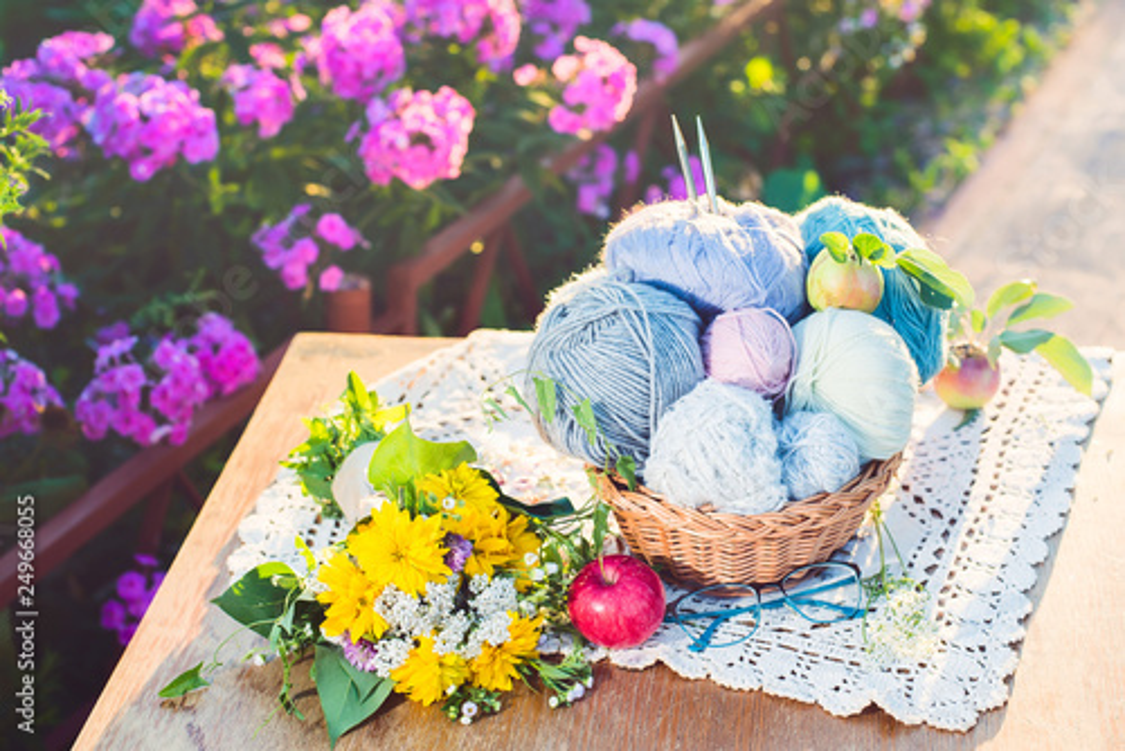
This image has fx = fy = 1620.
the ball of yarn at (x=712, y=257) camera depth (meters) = 1.21
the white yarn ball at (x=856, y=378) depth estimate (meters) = 1.16
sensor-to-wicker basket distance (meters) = 1.15
